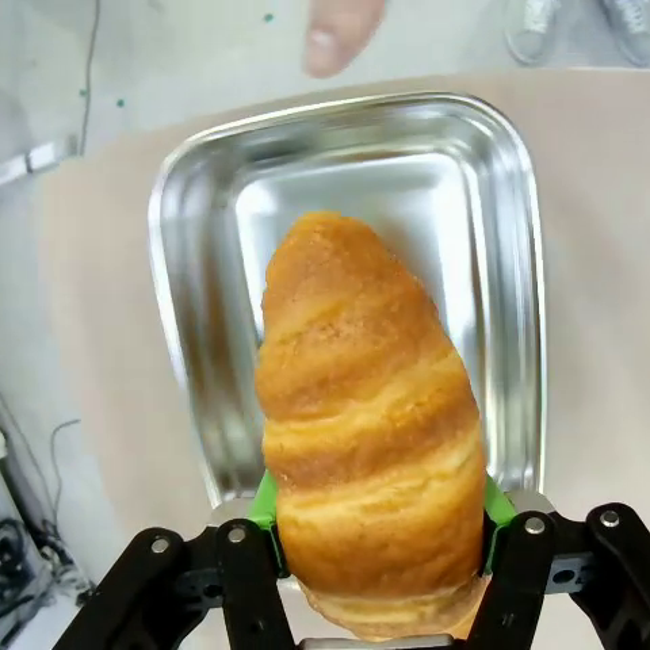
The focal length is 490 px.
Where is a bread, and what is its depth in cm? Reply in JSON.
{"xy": [375, 454], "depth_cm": 9.6}
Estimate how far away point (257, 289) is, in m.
0.212
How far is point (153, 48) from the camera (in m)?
1.042
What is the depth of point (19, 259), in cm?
122.7
